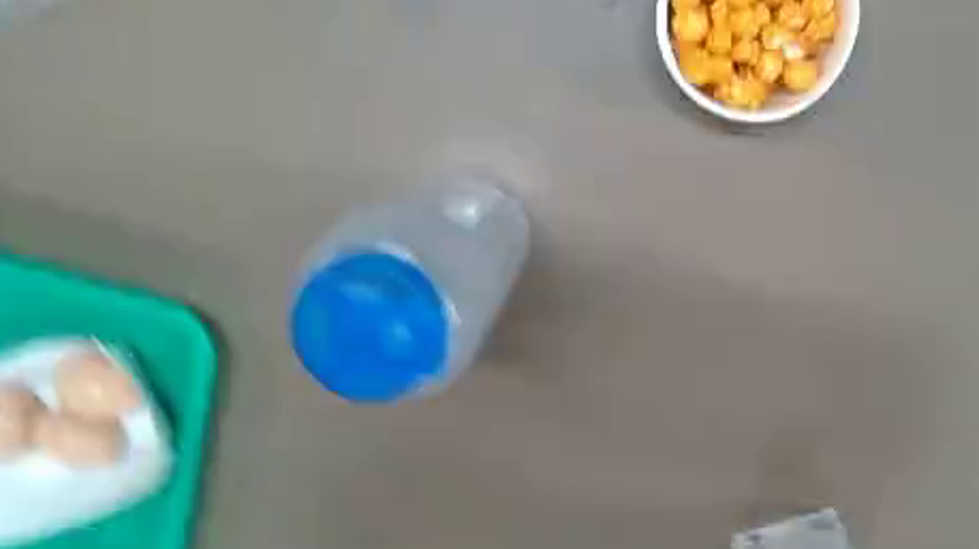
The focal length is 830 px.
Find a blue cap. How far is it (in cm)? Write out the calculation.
Location: (368, 317)
Edge pixels: (305, 367), (434, 288)
Size in pixels = √((434 - 305)² + (367 - 288)²) = 151 px
Real size ≈ 6.4 cm
Distance from the camera = focal length × real size / size in pixels = 830 × 6.4 / 151 = 35.2 cm
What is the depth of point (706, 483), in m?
0.624
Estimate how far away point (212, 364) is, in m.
0.579
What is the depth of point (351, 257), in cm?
34.2
